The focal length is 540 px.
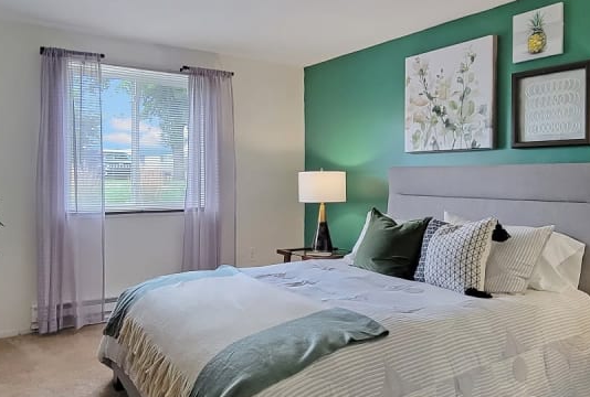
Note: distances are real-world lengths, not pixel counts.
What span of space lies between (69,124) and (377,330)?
3.22 metres

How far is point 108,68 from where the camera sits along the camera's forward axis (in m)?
4.49

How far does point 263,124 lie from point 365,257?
93.0 inches

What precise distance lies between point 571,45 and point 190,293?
8.60 feet

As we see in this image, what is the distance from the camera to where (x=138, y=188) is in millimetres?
4636

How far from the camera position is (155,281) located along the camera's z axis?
116 inches

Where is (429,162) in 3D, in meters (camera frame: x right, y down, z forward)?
(1.02, -0.26, 4.23)

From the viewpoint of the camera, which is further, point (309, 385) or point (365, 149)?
point (365, 149)

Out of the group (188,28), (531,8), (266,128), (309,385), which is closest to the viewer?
(309,385)

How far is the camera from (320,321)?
2.09m

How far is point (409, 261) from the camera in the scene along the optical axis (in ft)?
10.4

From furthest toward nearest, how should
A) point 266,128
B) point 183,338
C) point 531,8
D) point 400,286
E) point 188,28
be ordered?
point 266,128, point 188,28, point 531,8, point 400,286, point 183,338

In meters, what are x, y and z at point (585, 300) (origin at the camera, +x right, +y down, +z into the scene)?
(1.51, 0.54, 2.83)

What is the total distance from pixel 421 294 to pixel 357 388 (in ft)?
3.34

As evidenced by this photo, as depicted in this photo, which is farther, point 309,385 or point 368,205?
point 368,205

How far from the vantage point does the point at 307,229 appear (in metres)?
5.61

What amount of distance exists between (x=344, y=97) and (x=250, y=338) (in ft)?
11.6

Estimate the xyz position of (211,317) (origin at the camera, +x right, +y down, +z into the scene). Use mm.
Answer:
(-354, 505, 2218)

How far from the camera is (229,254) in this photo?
200 inches

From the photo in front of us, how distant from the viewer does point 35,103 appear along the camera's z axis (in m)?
4.19

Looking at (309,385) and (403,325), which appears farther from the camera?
(403,325)

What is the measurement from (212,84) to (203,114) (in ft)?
0.93

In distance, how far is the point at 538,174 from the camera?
331 cm
